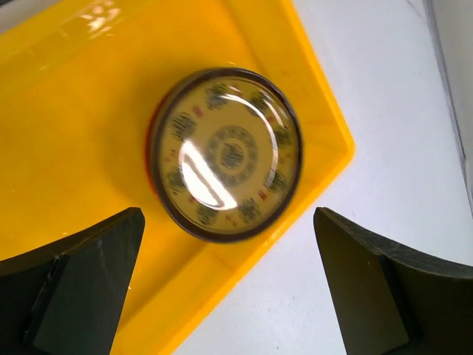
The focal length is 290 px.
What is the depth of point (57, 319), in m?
0.081
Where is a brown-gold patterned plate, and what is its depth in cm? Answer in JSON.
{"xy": [224, 153], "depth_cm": 25.6}
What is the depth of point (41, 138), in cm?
22.4
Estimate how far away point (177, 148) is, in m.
0.232
